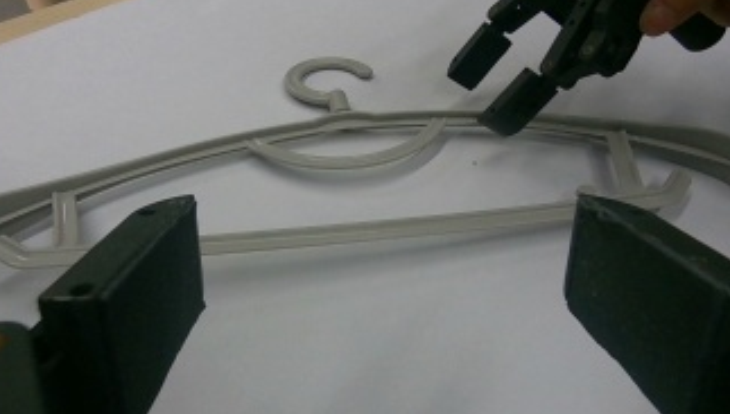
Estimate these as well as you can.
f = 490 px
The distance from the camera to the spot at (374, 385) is 19 cm.
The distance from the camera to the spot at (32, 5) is 182 cm.
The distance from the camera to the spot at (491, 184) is 28 cm.
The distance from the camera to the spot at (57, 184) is 24 cm.
